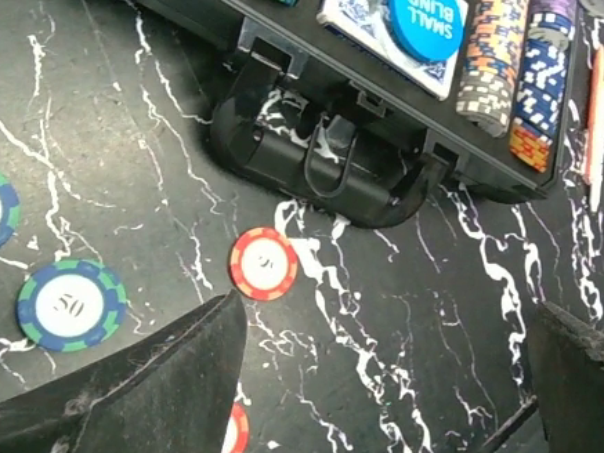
How far across, left or right, is the blue chip seen at (425, 7) from the jaws? (Unit: millimetres) Number only. Count right as positive.
+20

Fingertips: closer than 300 millimeters to the red chip seen at (266, 264)?
yes

